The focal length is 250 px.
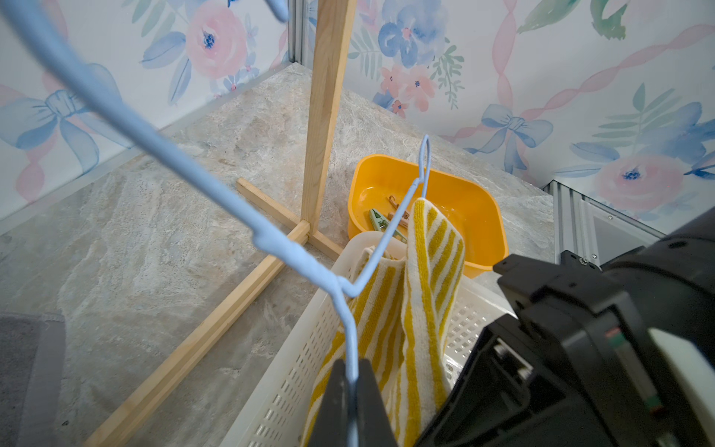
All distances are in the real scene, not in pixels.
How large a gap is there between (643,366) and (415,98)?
662 mm

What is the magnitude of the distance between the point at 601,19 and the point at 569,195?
1.080 feet

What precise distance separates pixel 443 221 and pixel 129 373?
1.130 feet

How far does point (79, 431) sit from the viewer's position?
0.753 feet

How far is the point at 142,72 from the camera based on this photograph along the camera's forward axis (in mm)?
397

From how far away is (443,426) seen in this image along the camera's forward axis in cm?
11.8

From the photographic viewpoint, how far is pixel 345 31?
0.18m

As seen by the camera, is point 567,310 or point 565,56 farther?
point 565,56

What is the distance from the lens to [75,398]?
9.47 inches

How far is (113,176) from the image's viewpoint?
1.234ft

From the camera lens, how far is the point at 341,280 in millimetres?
87

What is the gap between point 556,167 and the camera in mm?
596

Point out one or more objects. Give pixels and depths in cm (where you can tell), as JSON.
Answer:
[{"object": "orange bin", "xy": [464, 201], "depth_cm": 45.9}, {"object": "green clothespin", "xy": [381, 222]}, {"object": "yellow-and-white striped towel", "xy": [429, 278], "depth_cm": 19.5}, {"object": "light blue hanger", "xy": [271, 239]}]

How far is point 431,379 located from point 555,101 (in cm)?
61.7

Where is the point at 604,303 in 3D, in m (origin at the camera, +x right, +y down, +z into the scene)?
(0.089, 0.025, 0.087)

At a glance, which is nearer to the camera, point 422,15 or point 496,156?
point 422,15

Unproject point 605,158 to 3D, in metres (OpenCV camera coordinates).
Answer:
(0.551, -0.141, 0.542)

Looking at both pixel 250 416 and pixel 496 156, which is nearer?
pixel 250 416
